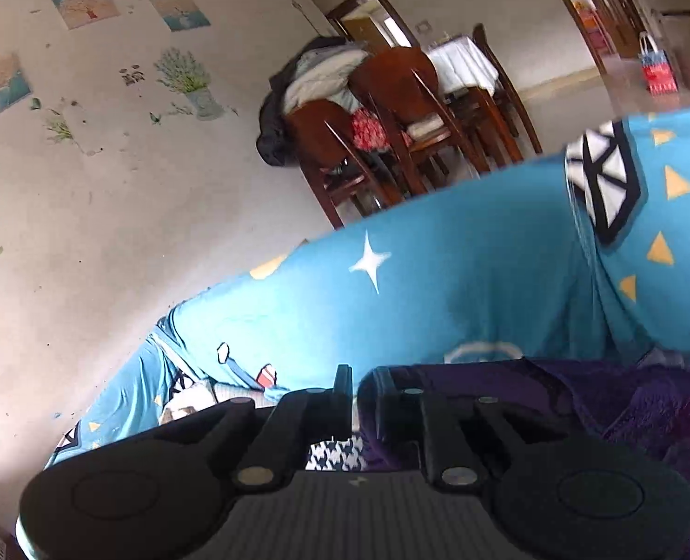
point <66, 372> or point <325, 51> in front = point <66, 372>
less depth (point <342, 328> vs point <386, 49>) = point <342, 328>
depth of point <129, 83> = 1103 mm
